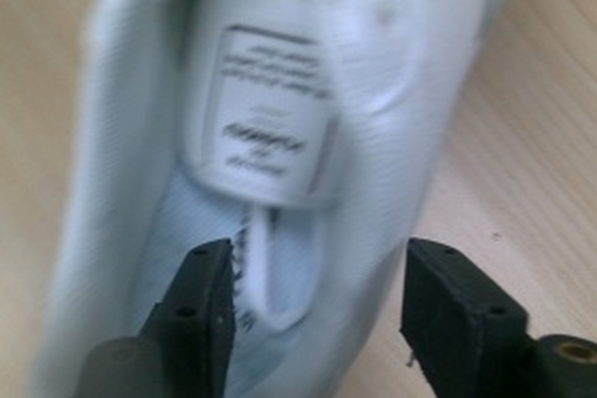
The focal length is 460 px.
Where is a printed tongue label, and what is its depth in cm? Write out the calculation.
Location: (255, 157)
Endpoints: (269, 32), (269, 204)
Apparent span = 204 - 32 = 172 px
Physical span ≈ 4.7 cm
Depth = focal length · physical span / apparent span = 460 · 4.7 / 172 = 12.6 cm
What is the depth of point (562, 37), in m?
0.190
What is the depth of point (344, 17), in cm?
11.4
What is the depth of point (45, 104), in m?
0.202
